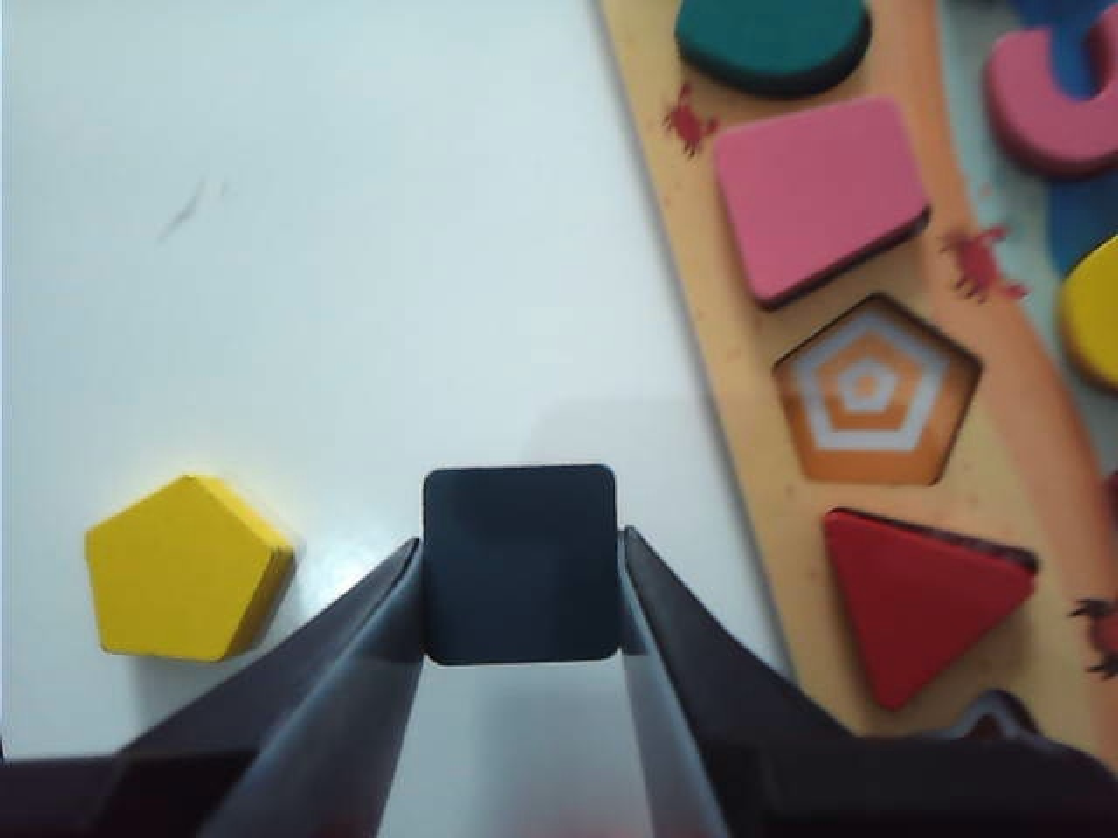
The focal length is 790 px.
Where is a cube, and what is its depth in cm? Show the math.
Pixel: (521, 563)
Opposite edges: (517, 468), (523, 662)
Apparent size = sqrt((523 - 517)**2 + (662 - 468)**2) = 194 px
Physical size ~ 3.1 cm
Depth = focal length * physical size / apparent size = 790 * 3.1 / 194 = 12.6 cm
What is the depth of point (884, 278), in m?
0.15
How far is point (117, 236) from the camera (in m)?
0.17
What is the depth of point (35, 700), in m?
0.16
